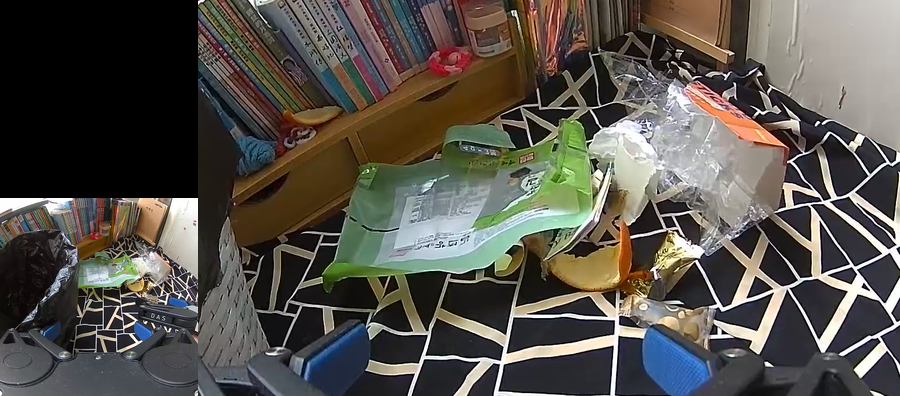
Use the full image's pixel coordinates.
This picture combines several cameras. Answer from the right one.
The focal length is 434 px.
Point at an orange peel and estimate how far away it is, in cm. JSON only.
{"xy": [591, 267], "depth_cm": 35.1}
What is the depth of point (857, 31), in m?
0.315
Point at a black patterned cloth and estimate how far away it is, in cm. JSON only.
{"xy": [561, 374], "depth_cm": 29.4}
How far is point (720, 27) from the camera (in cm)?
46.6
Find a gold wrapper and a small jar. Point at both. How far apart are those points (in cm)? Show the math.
Gold wrapper: pixel (675, 258), depth ≈ 32.0 cm
Small jar: pixel (487, 26), depth ≈ 47.9 cm
Gap in the image plane ≈ 30.6 cm
Depth gap = 47.9 − 32.0 = 15.9 cm
Total distance = √(gap in the image plane² + depth gap²) = √(30.6² + 15.9²) = 34.5 cm
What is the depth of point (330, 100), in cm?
47.4
